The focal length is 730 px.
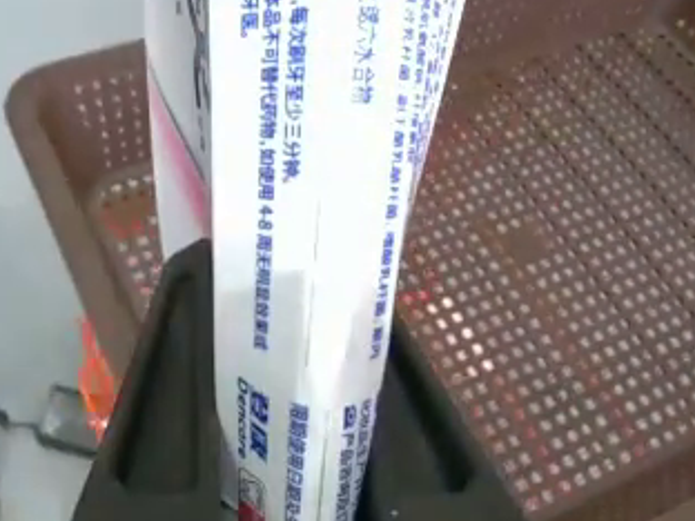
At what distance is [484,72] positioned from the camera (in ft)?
1.780

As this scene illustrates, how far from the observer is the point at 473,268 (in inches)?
18.03

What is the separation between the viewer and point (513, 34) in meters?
0.541

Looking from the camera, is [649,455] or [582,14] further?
[582,14]

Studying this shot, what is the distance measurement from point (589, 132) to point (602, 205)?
60mm

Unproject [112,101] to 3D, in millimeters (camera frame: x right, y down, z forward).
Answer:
(-142, -97, 426)

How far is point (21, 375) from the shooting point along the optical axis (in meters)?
1.273

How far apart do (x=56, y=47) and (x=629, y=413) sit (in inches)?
63.23

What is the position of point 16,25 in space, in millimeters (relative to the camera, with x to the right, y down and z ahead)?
(-797, -572, 1672)

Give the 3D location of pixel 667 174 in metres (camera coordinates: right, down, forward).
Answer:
(0.207, -0.056, 0.528)

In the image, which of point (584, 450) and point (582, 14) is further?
point (582, 14)

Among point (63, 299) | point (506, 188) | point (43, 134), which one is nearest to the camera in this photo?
point (43, 134)

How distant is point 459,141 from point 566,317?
13.6 centimetres

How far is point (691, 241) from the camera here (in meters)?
0.503

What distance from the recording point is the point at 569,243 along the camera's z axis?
0.481m

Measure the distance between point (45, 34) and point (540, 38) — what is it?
146.9 centimetres

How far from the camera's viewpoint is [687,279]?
486 millimetres

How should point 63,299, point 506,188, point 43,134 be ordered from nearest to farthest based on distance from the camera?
point 43,134
point 506,188
point 63,299

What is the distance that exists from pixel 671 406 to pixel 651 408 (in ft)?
0.041

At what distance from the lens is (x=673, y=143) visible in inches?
21.41

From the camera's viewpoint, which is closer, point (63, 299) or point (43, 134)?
point (43, 134)

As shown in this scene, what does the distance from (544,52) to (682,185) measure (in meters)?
0.134

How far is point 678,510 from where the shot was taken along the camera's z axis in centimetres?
33.5
